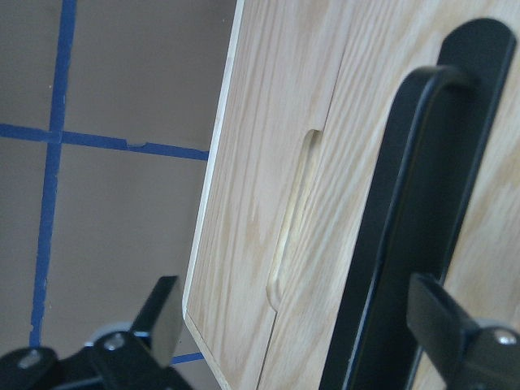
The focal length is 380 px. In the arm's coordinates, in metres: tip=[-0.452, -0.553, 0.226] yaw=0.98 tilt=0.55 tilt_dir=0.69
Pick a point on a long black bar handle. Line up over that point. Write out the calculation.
Long black bar handle: at (391, 243)
Where the gripper would land: (157, 163)
Gap right in the image ~ 0.020 m
Gap up in the image ~ 0.028 m, ignoring height (the point only appears below the landing spot because of the viewpoint)
Image right, in the arm's axes = (cos(yaw), sin(yaw)) = (cos(0.98), sin(0.98)) = (0.557, 0.830)
Image up, in the arm's axes = (-sin(yaw), cos(yaw)) = (-0.830, 0.557)
Move = gap right * image right + gap up * image up = 0.020 * (0.557, 0.830) + 0.028 * (-0.830, 0.557) = (-0.012, 0.032) m
Target = tip + move = (-0.452, -0.553) + (-0.012, 0.032) = (-0.464, -0.521) m
Distance to move = sqrt((-0.012)**2 + 0.032**2) = 0.034 m
Already lined up (within 0.02 m)? 0.034 >= 0.02, so no
